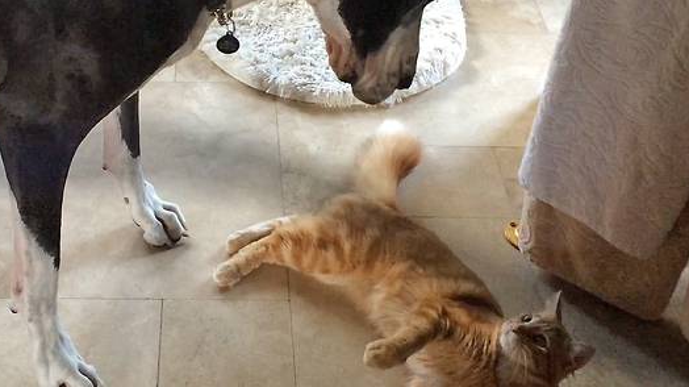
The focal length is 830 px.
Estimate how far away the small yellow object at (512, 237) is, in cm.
168.2
